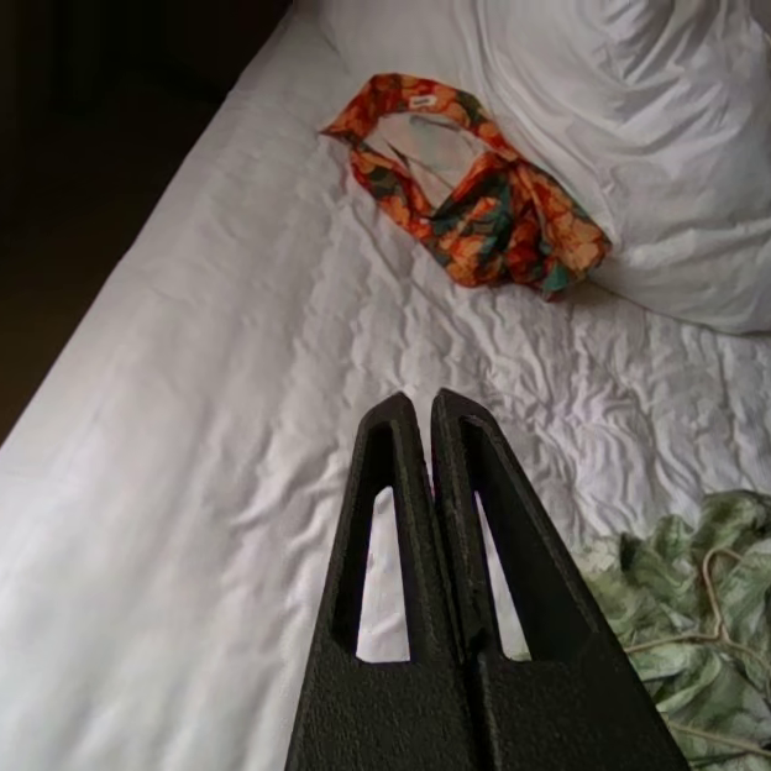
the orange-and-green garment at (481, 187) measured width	19.1 centimetres
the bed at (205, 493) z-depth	78.3 centimetres
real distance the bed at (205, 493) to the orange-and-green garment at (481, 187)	61.2 centimetres
